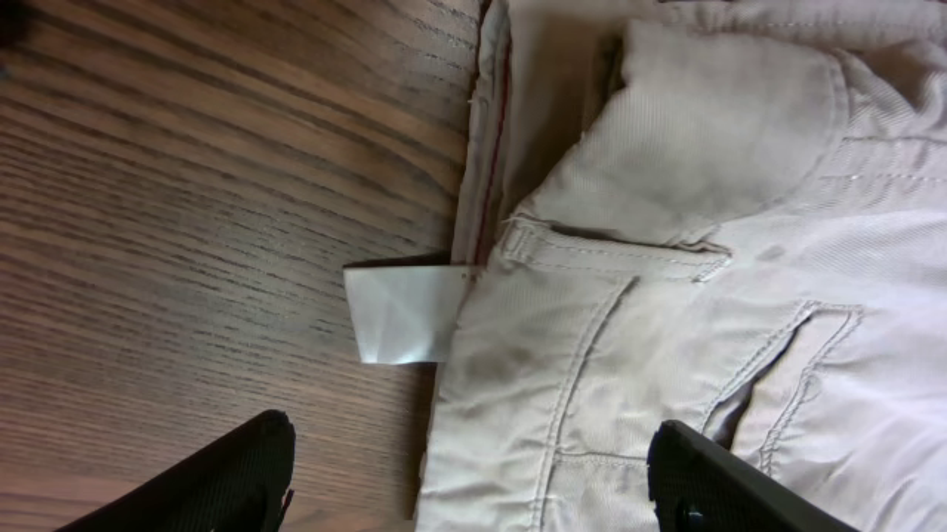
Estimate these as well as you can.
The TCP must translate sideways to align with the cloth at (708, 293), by 0.079 meters right.
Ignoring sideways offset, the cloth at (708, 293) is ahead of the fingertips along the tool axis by 0.070 meters.
